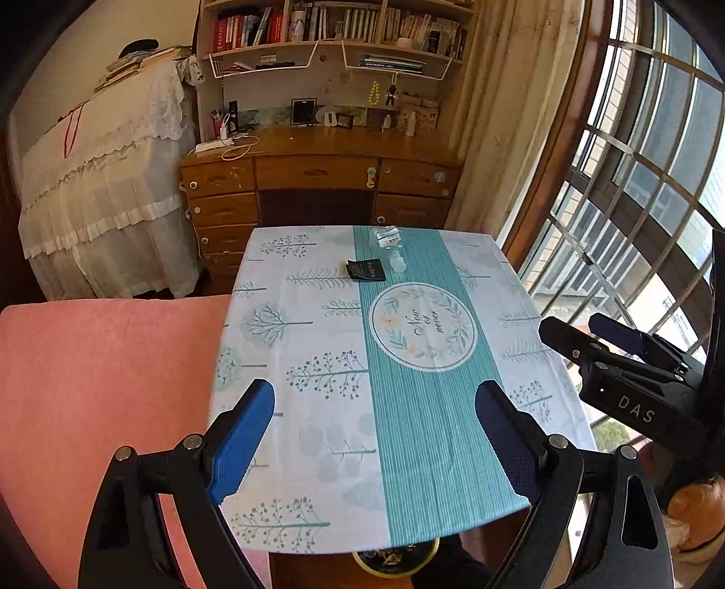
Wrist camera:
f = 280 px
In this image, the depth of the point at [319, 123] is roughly 45.1 inches.
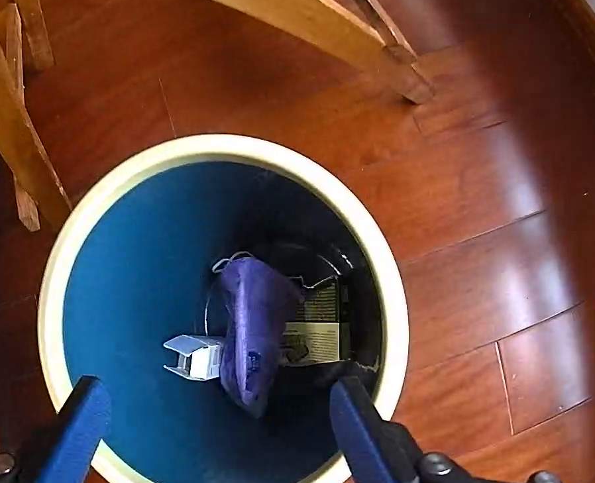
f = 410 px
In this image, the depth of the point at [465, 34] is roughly 18.5 inches.
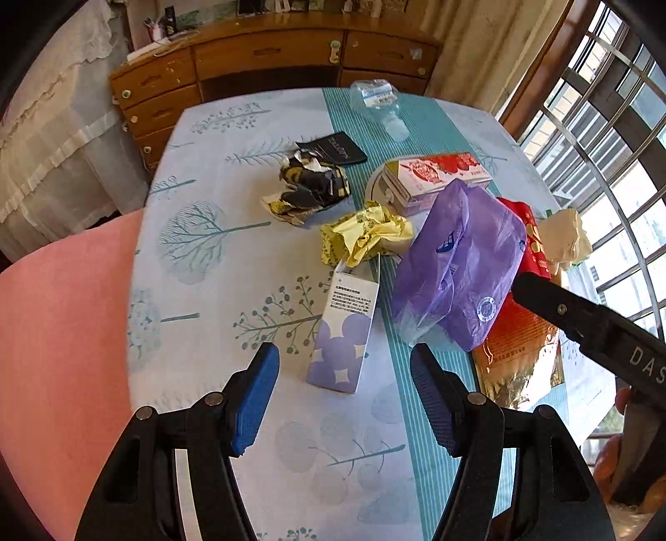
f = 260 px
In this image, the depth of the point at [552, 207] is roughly 12.4 inches.
